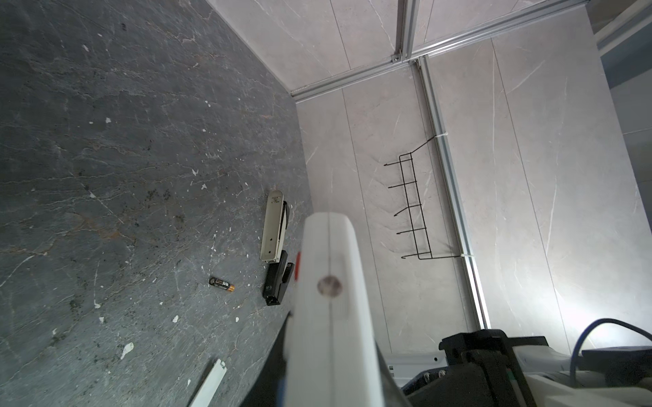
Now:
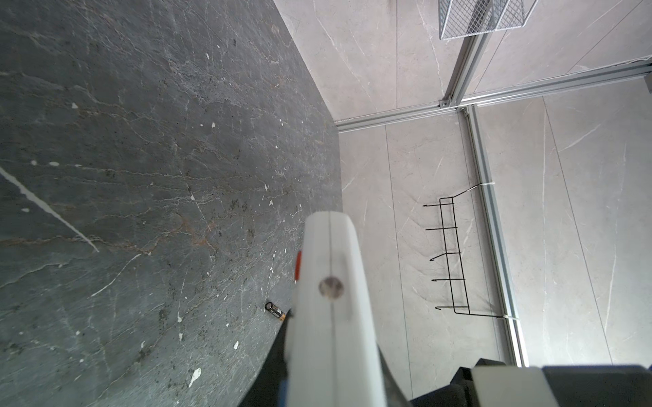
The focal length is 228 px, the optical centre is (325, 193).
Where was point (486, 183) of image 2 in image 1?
[440, 135]
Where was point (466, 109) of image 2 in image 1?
[418, 61]
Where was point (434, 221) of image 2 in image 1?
[396, 178]
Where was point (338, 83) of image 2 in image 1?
[281, 50]
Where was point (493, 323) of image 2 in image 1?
[452, 262]
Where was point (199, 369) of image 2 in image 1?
[131, 344]
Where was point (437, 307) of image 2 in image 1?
[403, 257]
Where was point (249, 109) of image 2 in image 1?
[157, 97]
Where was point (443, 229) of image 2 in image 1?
[404, 184]
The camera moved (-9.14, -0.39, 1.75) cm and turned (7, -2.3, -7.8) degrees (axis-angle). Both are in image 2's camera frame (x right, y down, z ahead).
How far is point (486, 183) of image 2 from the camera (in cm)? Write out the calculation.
Match in image 1: (440, 135)
Lens distortion: small
Corrected for the turn = (440, 135) rotated by (-7, 2.3, 7.8) degrees = (454, 180)
Disparity in x = 454 - 486 = -32 px
Pixels from centre = 454 - 325 = 129 px
Depth = (focal length · move right - pixels from centre · move ahead) / disparity = (228 · (-9.14) - 129 · 1.75) / (-32) = (-2083.92 - 225.75) / (-32) = -2309.67 / (-32) = 72.2 cm
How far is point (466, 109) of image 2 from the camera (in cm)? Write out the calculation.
Match in image 1: (418, 61)
Lens distortion: small, but non-square pixels can throw off triangulation
Depth ≈ 79.8 cm
